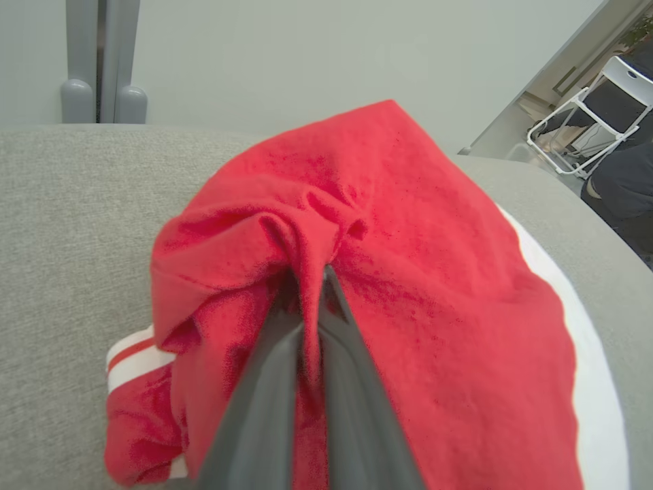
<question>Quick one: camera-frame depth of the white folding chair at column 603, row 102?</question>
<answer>86.3 inches.</answer>
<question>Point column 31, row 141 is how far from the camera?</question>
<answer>7.9 inches.</answer>
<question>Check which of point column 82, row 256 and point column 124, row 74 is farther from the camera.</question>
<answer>Point column 124, row 74.</answer>
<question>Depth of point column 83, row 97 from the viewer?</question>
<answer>16.7 inches.</answer>
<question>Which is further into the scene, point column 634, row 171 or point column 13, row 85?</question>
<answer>Point column 634, row 171.</answer>
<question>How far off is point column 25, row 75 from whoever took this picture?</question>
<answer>14.9 inches.</answer>
